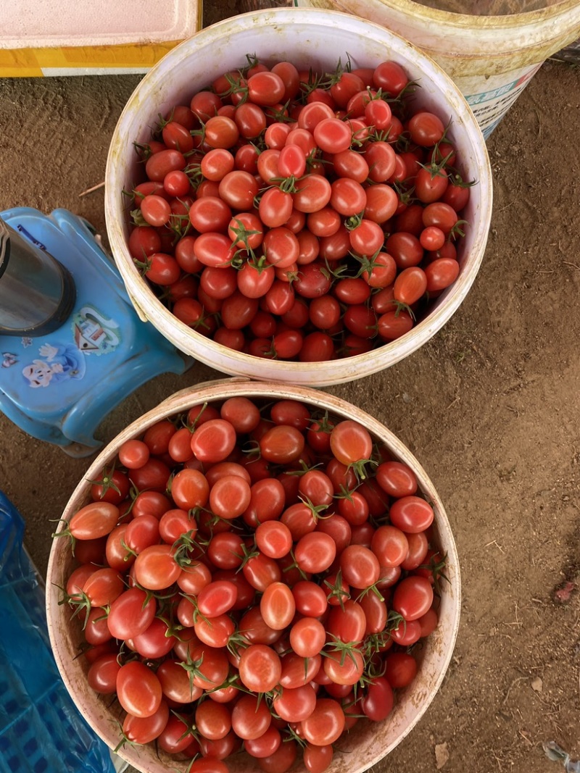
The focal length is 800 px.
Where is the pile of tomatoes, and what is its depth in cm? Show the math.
Position in the image: (300, 210)
Edge pixels: (133, 224), (467, 194)
Size in the image = √((467 - 133)² + (224 - 194)²) = 335 px
True size ≈ 26.5 cm
Distance = focal length · true size / size in the image = 800 · 26.5 / 335 = 63.3 cm
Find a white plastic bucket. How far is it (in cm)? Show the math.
Position in the image: (319, 54)
Edge pixels: (220, 23), (396, 360)
Size in the image = √((396 - 220)² + (360 - 23)²) = 380 px
True size ≈ 30.1 cm
Distance = focal length · true size / size in the image = 800 · 30.1 / 380 = 63.4 cm
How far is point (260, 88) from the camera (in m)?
0.637
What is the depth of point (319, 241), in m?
0.622
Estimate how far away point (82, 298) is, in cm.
74.4
